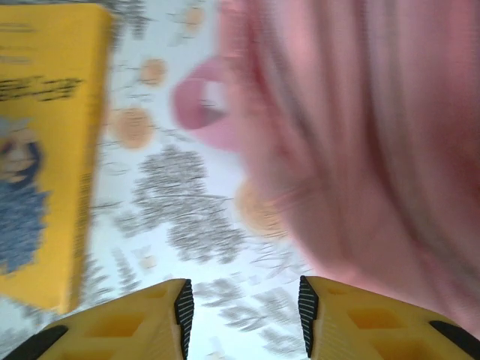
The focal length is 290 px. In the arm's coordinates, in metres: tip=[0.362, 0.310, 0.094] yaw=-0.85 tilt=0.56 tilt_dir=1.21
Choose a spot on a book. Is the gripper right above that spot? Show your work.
Book: pixel (54, 45)
Going straight down, the gripper lands at: (283, 247)
Gap right in the image ≈ -0.153 m
Gap up in the image ≈ 0.137 m
Image right, in the arm's axes = (cos(yaw), sin(yaw)) = (cos(-0.85), sin(-0.85)) = (0.660, -0.751)
Image up, in the arm's axes = (-sin(yaw), cos(yaw)) = (0.751, 0.660)
Move = gap right × image right + gap up × image up = -0.153 × (0.660, -0.751) + 0.137 × (0.751, 0.660) = (0.002, 0.205) m
Goal = tip + move = (0.362, 0.310) + (0.002, 0.205) = (0.364, 0.515) m
Distance to move = √(0.002² + 0.205²) = 0.205 m
Lined up (within 0.02 m)? 0.205 ≥ 0.02, so no
